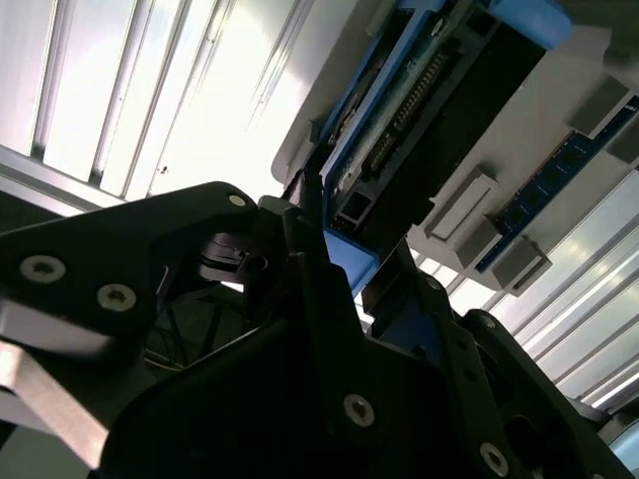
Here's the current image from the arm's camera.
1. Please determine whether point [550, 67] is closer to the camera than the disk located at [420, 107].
no
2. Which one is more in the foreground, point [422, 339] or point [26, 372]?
point [26, 372]
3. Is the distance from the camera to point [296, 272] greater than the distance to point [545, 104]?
no
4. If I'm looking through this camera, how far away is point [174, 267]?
9.6 cm
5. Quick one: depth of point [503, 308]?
33.9 cm
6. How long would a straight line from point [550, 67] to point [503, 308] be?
19.3 cm
